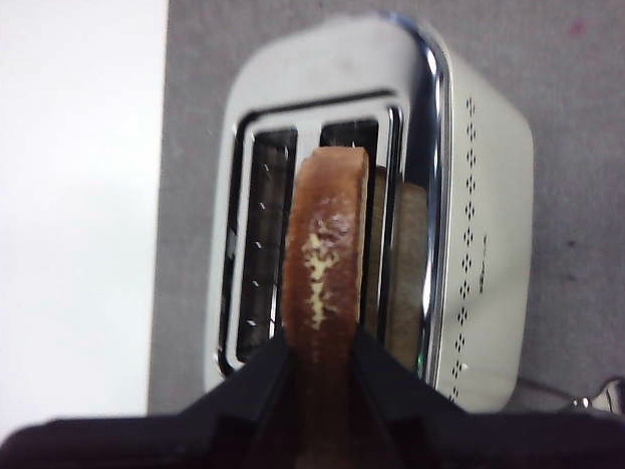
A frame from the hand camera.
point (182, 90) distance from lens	63 centimeters
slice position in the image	(327, 255)
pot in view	no
